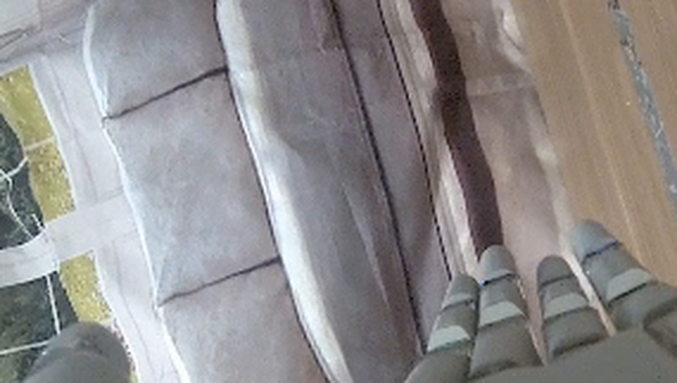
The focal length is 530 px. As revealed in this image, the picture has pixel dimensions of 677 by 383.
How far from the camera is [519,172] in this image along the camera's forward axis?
54.1 centimetres

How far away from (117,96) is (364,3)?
273 mm

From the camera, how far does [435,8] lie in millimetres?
582

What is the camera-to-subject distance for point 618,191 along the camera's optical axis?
0.365 m

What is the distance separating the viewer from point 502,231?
1.764 feet

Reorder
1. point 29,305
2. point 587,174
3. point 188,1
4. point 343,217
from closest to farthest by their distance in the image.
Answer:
point 587,174
point 343,217
point 188,1
point 29,305

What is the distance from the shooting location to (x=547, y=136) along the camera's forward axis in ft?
1.781

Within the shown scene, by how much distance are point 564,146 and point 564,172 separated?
0.120 ft

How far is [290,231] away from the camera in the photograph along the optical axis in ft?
1.791

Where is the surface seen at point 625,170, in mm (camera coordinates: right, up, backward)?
(200, 15, -340)

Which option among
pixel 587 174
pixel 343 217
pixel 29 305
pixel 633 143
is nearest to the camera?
pixel 633 143

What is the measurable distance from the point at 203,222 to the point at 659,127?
0.448 metres

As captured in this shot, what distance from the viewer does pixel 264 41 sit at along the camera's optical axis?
0.581 meters

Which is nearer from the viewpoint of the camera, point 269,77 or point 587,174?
point 587,174

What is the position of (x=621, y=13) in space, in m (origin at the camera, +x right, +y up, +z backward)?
(0.164, 0.095, -0.290)

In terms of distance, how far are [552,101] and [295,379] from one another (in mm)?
359

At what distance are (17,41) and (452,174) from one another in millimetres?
556

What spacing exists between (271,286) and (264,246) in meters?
0.038

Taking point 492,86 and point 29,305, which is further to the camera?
point 29,305

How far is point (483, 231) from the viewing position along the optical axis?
0.543 meters

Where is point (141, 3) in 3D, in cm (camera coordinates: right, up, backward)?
(-20.1, 18.0, -63.6)

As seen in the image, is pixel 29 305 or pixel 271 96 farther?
pixel 29 305

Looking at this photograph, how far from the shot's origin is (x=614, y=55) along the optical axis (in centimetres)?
31.4
